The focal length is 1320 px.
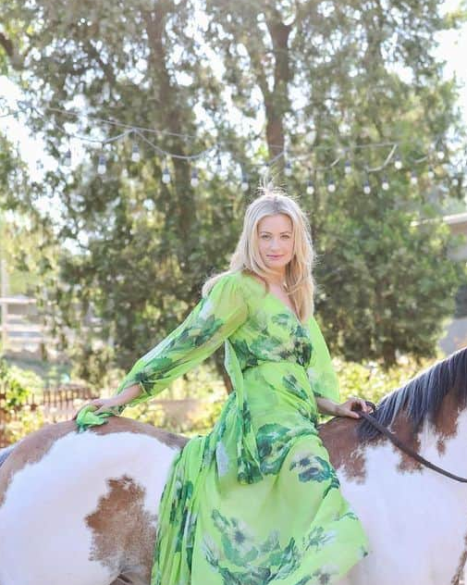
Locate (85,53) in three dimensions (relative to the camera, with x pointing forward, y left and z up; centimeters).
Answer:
(1949, 214, 347)

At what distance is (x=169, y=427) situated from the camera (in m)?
23.2

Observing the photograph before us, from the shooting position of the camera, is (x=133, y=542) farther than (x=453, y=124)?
No

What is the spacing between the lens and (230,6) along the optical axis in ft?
59.4

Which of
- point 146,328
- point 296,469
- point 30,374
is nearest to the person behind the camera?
point 296,469

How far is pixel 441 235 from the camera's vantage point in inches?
805

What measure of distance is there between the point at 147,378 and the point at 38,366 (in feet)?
205

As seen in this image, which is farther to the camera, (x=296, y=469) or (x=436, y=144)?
(x=436, y=144)

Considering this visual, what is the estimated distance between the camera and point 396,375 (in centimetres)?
2095

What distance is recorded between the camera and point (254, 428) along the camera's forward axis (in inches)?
188

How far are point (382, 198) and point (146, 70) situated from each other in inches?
154

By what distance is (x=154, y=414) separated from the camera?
2249 cm

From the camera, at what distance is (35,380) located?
31994 millimetres

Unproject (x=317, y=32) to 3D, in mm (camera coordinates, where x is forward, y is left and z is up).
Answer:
(19535, -1241, 3812)

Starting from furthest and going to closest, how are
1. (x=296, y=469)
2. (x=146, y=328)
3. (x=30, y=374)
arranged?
(x=30, y=374)
(x=146, y=328)
(x=296, y=469)

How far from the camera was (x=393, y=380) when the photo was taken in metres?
20.8

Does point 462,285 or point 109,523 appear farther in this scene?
point 462,285

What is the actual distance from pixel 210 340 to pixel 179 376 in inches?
11.3

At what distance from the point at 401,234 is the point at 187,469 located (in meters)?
14.7

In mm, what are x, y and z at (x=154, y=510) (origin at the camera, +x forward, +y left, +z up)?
(4971, 295, -818)

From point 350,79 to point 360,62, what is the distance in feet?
1.04

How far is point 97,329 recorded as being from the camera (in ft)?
65.4

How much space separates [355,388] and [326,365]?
593 inches
